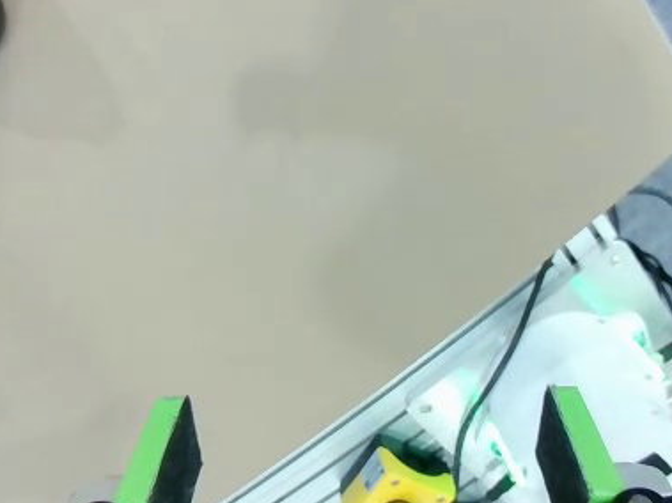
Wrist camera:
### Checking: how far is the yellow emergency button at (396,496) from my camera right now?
Around 53.8 cm.

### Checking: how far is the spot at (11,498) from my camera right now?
Around 40.9 cm.

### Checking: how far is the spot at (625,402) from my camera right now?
Around 44.0 cm.

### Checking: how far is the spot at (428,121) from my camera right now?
Around 33.5 cm.

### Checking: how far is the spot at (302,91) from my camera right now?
Around 32.3 cm.

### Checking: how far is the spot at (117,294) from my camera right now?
Around 35.6 cm.

